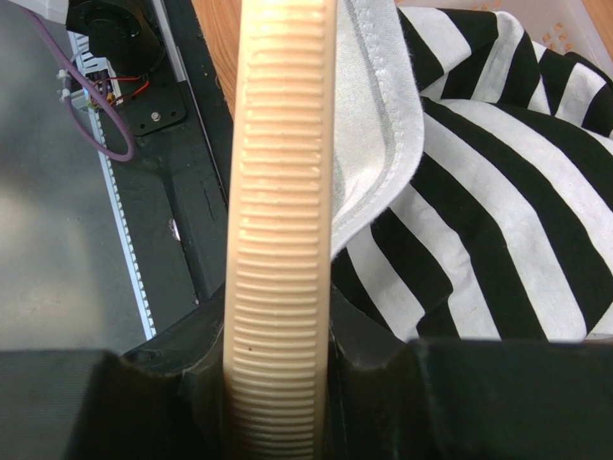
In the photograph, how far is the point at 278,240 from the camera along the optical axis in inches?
2.94

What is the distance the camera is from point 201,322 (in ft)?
0.300

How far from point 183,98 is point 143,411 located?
491 mm

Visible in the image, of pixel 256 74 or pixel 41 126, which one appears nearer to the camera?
pixel 256 74

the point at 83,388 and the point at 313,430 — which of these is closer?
the point at 83,388

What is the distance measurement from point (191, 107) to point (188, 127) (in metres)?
0.026

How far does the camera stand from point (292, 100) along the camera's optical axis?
0.244 ft

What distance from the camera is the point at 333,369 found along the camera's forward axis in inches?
2.94

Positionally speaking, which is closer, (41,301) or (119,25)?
(119,25)

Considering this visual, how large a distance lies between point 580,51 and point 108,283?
0.511 meters

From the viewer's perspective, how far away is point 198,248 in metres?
0.453

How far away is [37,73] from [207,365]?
1.966 ft

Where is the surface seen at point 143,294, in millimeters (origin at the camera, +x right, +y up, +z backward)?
(-182, -72, -447)

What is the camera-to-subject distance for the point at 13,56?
0.517 m

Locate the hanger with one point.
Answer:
(278, 239)

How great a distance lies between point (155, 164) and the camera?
1.547 ft

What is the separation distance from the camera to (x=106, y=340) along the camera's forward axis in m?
0.440

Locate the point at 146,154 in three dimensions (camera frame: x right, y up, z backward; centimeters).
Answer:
(-18.9, 8.9, -47.4)
